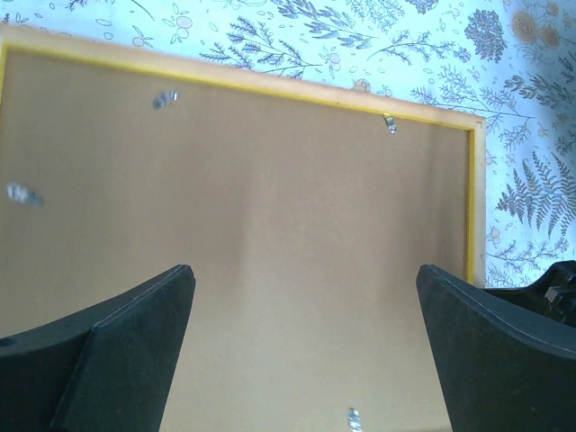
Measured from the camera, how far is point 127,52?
32.2cm

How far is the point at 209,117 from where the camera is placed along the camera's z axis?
0.335 metres

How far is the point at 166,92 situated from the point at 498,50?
1.196ft

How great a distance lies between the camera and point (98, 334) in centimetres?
8.4

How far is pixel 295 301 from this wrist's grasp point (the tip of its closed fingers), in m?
0.199

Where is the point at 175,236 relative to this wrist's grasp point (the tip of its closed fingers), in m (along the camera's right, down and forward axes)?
(-0.098, -0.004, 0.171)

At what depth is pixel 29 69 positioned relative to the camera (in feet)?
0.997

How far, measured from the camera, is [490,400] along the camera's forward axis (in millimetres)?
87

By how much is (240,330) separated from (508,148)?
13.72 inches

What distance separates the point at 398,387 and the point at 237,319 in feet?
0.556

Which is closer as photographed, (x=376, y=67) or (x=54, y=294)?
(x=54, y=294)

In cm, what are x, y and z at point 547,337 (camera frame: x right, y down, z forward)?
(5.1, 2.4, 7.2)

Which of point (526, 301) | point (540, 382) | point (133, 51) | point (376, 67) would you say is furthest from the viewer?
point (376, 67)

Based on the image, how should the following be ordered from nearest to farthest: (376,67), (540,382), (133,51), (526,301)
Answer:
1. (540,382)
2. (526,301)
3. (133,51)
4. (376,67)

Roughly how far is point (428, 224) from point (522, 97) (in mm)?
201

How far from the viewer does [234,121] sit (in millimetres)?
340

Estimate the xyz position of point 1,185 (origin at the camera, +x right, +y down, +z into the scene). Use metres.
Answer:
(-0.208, -0.022, 0.293)

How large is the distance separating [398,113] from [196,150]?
0.200 meters

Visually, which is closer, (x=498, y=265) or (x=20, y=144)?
(x=20, y=144)

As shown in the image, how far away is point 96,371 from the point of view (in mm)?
83

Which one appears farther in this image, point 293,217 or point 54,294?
point 293,217

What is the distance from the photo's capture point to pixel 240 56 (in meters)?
0.347

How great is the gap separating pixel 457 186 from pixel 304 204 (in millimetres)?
170

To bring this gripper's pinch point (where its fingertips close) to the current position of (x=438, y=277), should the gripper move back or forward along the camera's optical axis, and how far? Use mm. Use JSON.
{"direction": "back", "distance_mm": 25}

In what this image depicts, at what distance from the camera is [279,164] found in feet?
1.138

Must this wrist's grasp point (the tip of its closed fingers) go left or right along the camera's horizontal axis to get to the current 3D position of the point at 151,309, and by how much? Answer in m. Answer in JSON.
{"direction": "left", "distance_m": 0.046}

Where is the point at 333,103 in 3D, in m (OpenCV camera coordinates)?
(0.044, -0.107, 0.365)
